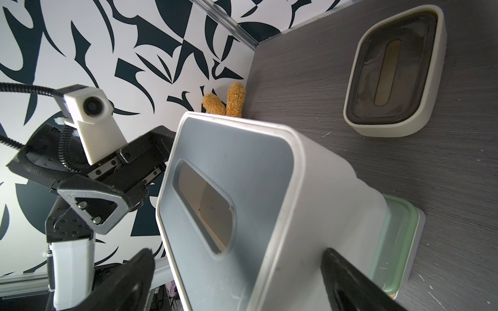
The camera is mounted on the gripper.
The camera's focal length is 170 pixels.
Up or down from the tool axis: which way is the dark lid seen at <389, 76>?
up

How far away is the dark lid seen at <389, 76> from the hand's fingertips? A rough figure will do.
389 millimetres

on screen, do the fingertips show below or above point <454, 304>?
above

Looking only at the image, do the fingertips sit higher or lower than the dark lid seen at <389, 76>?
lower

